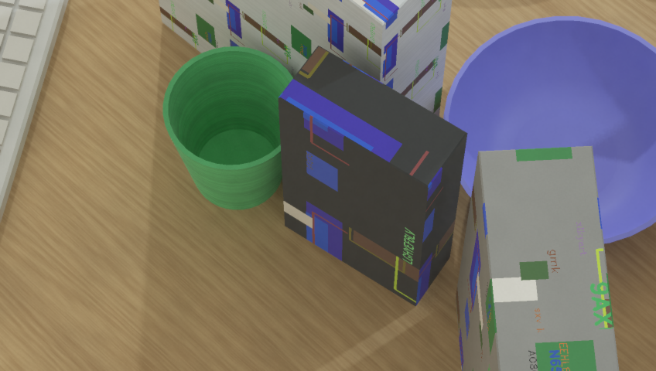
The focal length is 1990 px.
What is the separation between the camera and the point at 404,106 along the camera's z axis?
103.5cm

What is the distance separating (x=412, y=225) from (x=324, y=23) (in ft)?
0.39

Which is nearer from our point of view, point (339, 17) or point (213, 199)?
point (339, 17)

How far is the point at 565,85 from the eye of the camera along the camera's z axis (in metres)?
1.22

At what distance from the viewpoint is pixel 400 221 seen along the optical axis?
3.527ft

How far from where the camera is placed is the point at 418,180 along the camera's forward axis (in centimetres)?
101.7

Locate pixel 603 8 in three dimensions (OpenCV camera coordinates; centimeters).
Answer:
(17.3, -11.1, 125.3)

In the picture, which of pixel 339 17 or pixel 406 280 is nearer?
pixel 339 17

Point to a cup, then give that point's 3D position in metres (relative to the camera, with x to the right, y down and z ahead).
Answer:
[229, 124], at (-0.060, -0.037, 1.207)

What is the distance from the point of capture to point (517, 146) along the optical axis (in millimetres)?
1208

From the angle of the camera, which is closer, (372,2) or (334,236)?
(372,2)

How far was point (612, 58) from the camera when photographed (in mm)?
1210

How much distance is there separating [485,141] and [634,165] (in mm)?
91

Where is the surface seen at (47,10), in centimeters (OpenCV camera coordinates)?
(-17.4, -10.9, 123.7)

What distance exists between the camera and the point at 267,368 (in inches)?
45.41

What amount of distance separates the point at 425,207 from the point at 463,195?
163 millimetres

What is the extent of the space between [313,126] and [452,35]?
231 millimetres

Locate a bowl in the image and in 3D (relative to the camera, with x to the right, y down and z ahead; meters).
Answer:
(567, 106), at (0.147, -0.049, 1.219)

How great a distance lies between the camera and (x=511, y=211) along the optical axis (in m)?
0.97
